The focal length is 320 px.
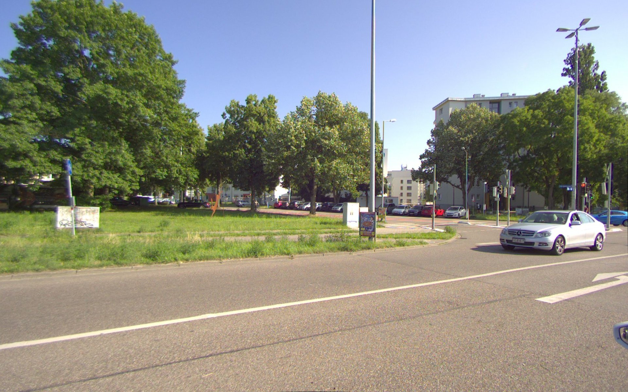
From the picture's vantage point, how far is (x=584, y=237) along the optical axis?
37.7 feet

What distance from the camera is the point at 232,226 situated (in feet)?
58.2

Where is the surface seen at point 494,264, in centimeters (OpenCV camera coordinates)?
(449, 159, 810)

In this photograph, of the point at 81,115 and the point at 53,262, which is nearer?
the point at 53,262

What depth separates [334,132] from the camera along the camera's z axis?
2735 cm

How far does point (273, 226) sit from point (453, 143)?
45.8m

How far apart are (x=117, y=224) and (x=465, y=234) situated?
18092 millimetres

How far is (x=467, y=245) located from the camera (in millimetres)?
11885

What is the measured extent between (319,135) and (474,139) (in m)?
32.5

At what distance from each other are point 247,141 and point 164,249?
30.8m

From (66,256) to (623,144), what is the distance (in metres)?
53.8

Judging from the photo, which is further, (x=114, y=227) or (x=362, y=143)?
(x=362, y=143)

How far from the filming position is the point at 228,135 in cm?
3701

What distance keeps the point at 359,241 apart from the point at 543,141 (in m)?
51.3

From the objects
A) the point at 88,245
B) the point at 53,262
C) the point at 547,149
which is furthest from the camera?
the point at 547,149

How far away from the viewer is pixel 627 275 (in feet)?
22.9

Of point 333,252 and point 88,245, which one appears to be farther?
point 333,252

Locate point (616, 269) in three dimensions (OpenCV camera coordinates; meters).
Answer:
(7.07, 1.60, 7.60)

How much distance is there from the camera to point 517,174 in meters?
49.3

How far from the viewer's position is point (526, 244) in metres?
12.4

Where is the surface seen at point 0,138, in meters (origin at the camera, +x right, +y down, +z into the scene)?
(-24.38, -4.43, 24.88)

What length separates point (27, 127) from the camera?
1074 inches

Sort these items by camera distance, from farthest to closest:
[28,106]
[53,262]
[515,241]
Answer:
[28,106] → [515,241] → [53,262]
